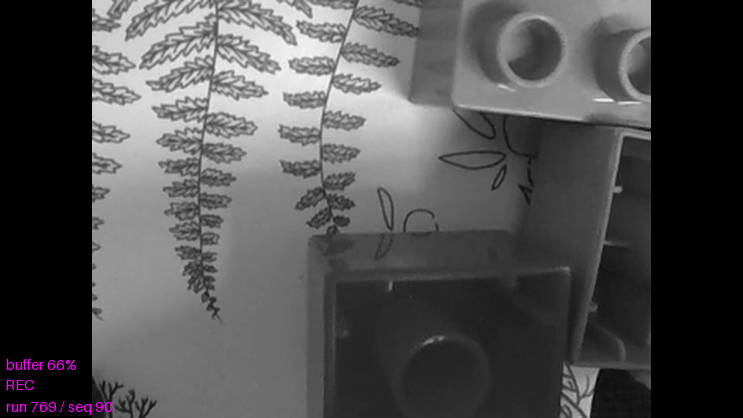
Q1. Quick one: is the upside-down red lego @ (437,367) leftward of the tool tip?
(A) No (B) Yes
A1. A

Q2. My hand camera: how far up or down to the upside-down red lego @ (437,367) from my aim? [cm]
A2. Up by 0.8 centimeters

